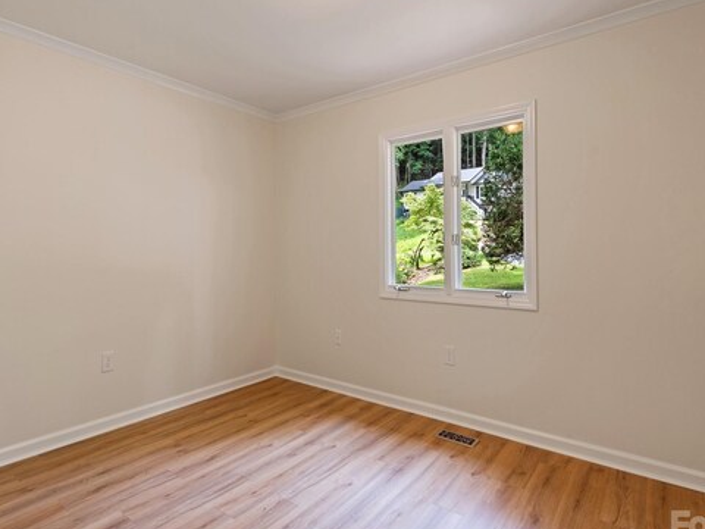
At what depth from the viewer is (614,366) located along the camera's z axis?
2.35 m

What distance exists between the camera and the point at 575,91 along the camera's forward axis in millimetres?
2404

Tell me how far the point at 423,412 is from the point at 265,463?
1.21 meters

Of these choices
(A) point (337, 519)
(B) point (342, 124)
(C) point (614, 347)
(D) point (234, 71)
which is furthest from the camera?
(B) point (342, 124)

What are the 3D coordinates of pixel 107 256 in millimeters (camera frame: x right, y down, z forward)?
(-1646, -61, 2813)

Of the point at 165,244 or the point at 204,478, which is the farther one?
the point at 165,244

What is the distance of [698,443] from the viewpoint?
2134 mm

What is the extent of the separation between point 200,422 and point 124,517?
1028 mm

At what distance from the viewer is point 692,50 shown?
2.07 m

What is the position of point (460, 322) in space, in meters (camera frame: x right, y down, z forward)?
(0.75, 0.39, 2.91)

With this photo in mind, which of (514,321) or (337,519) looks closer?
(337,519)

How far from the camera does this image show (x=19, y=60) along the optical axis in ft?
7.79

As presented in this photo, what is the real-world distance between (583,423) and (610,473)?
26 cm

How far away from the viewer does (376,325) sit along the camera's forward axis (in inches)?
132

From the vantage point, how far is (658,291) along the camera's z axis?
2205 mm

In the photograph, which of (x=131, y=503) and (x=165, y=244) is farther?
(x=165, y=244)

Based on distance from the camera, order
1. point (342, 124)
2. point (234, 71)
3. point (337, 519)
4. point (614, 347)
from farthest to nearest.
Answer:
point (342, 124) → point (234, 71) → point (614, 347) → point (337, 519)

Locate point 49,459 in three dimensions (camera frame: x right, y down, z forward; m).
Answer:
(-1.75, 1.11, 2.47)

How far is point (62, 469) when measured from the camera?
93.0 inches

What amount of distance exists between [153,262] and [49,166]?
0.89 m

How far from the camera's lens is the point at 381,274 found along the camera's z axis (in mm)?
3303

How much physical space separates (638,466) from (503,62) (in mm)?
2470

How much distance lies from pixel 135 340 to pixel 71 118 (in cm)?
153
